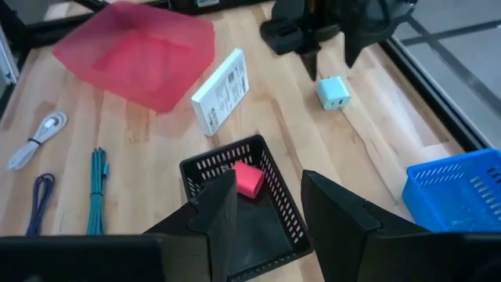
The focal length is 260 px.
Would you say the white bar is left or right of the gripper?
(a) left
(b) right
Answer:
(a) left
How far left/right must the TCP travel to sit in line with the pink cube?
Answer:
1.2cm to the left.
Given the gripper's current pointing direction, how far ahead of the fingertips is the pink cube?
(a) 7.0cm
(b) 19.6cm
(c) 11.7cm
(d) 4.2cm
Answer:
(b) 19.6cm
